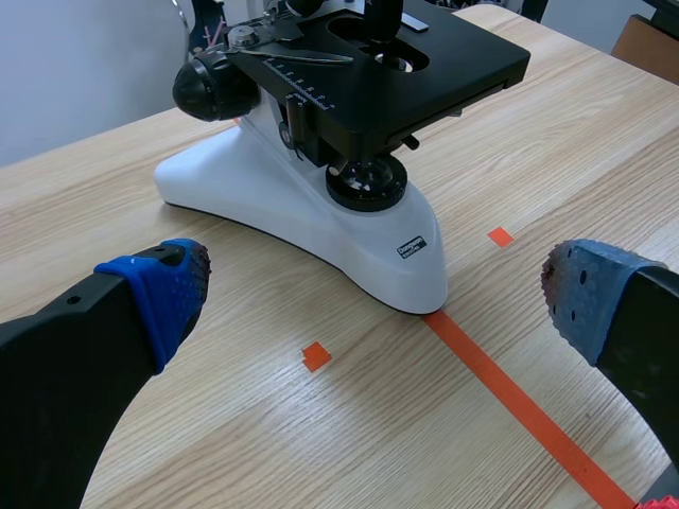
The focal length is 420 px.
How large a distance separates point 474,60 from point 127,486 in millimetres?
346

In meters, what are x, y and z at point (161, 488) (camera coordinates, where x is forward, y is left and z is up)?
(0.267, 0.117, -0.147)

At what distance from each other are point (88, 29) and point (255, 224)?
1.112 metres

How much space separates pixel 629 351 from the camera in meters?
0.088

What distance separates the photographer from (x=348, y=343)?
1.090 ft

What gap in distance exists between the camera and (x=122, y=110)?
1.292 meters

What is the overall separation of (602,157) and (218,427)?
1.626 ft

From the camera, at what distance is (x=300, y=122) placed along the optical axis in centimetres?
23.3

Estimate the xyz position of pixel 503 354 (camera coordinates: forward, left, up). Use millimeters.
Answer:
(327, -126, -73)

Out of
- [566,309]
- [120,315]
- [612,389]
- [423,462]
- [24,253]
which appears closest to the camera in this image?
[120,315]

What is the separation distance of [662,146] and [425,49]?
410mm

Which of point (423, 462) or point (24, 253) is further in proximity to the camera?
point (24, 253)

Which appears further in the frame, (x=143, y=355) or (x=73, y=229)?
(x=73, y=229)

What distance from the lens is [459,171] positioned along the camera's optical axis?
46.3 cm

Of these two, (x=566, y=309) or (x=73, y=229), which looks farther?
(x=73, y=229)

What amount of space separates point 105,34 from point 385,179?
1233 millimetres

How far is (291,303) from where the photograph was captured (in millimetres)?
354

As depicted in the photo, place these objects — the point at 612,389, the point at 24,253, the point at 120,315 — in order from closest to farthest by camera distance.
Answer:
the point at 120,315, the point at 612,389, the point at 24,253

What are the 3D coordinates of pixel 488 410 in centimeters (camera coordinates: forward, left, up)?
(30.0, -10.5, -10.8)

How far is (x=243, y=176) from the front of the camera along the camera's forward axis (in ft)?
1.219

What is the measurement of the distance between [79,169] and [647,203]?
61.6 cm

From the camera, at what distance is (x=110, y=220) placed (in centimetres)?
41.1

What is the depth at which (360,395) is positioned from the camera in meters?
0.307
